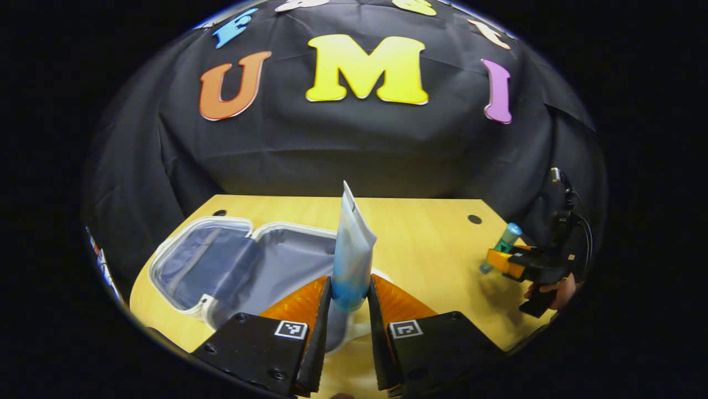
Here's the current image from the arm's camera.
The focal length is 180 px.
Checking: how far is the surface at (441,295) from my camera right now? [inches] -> 10.6
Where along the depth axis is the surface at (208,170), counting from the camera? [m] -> 0.512
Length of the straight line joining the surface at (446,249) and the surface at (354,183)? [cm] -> 35.2
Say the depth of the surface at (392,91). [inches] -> 15.6
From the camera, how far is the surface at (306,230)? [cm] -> 34.0
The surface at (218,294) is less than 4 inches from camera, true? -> No
